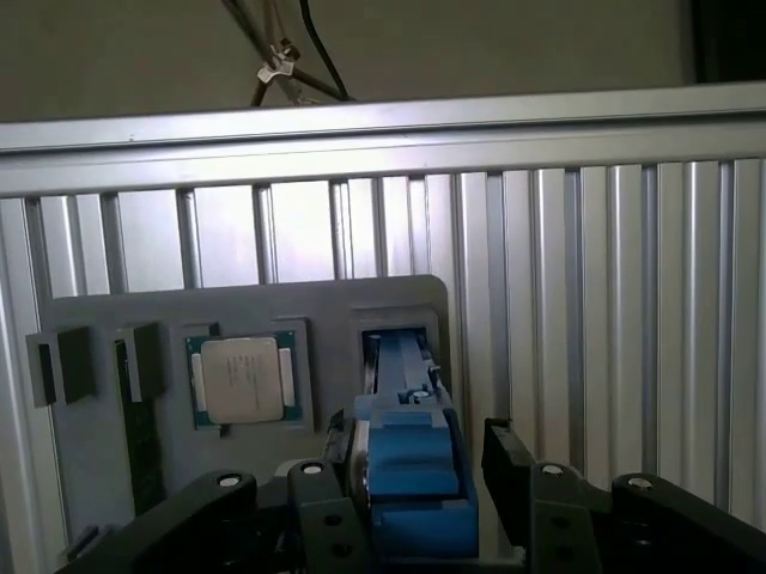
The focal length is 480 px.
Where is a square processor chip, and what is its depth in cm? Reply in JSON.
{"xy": [244, 379], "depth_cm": 22.8}
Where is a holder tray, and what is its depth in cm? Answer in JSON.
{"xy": [238, 310], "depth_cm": 23.8}
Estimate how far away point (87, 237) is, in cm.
24.4
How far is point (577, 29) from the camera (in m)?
1.001
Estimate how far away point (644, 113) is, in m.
0.239
